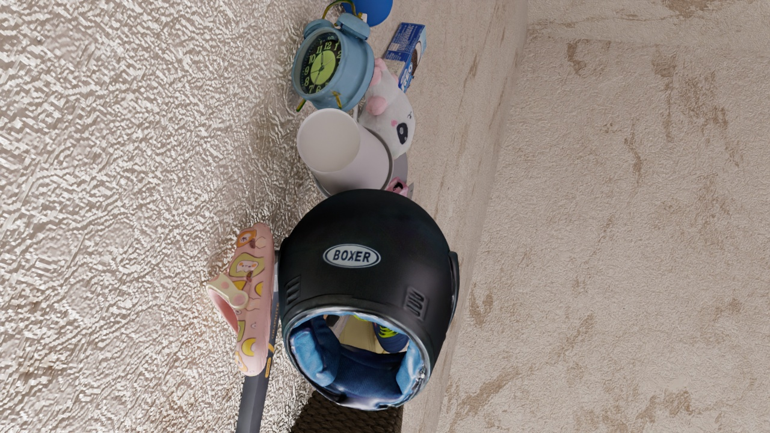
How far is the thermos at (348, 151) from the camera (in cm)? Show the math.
Edge pixels: (297, 151), (386, 151)
Physical span across the view ~ 12.7 cm
Apparent span = 386 - 297 = 89 px
Focal length ~ 550 px
Depth = focal length * physical span / apparent span = 550 * 12.7 / 89 = 78.5 cm
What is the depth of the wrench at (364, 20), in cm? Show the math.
Edge pixels: (361, 13), (356, 121)
Physical span across the view ~ 17.5 cm
Apparent span = sqrt((361 - 356)**2 + (121 - 13)**2) = 108 px
Depth = focal length * physical span / apparent span = 550 * 17.5 / 108 = 89.1 cm
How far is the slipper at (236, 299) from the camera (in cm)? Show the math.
Edge pixels: (257, 222), (244, 375)
Physical span across the view ~ 18.9 cm
Apparent span = sqrt((257 - 244)**2 + (375 - 222)**2) = 154 px
Depth = focal length * physical span / apparent span = 550 * 18.9 / 154 = 67.5 cm
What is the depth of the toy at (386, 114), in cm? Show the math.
Edge pixels: (377, 58), (396, 158)
Physical span across the view ~ 18.1 cm
Apparent span = sqrt((396 - 377)**2 + (158 - 58)**2) = 102 px
Depth = focal length * physical span / apparent span = 550 * 18.1 / 102 = 97.6 cm
